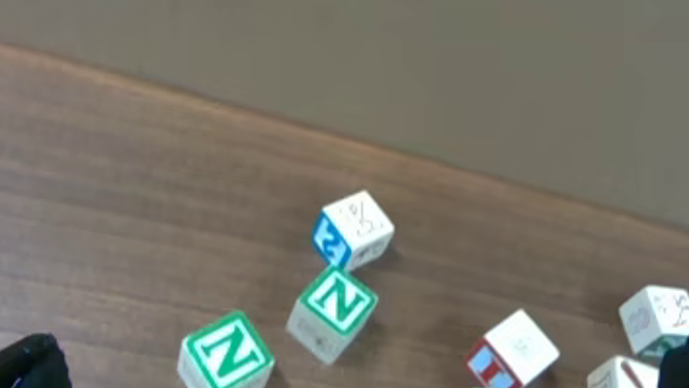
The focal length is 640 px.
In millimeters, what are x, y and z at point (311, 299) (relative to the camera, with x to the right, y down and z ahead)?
(-15, 49, 305)

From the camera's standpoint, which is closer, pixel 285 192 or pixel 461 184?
pixel 285 192

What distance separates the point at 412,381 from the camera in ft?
1.067

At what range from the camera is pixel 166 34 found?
1.245 ft

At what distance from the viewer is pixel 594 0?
1.069ft

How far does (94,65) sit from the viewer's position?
40.5 centimetres

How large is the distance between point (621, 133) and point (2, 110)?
374 millimetres

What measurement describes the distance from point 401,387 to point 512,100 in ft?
0.599

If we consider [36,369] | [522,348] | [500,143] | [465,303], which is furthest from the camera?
[500,143]

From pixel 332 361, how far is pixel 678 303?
0.203 meters

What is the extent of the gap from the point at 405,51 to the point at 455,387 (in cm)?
18.8

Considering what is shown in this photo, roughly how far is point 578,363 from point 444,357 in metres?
0.082

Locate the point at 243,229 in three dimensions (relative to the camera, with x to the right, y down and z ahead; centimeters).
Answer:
(-5.6, 1.9, 35.8)

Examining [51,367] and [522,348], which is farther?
[522,348]

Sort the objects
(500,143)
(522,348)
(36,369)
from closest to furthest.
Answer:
1. (36,369)
2. (522,348)
3. (500,143)

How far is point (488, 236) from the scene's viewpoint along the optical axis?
0.399 metres

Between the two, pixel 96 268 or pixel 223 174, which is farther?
pixel 223 174

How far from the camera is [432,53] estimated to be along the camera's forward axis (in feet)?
1.202

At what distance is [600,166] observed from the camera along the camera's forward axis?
1.380 feet

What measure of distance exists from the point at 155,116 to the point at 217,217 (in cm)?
8.4

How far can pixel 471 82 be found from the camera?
0.379 meters

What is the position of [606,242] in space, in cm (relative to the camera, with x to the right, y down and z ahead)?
(17.7, 3.3, 42.2)

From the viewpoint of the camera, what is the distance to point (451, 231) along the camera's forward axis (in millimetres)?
395
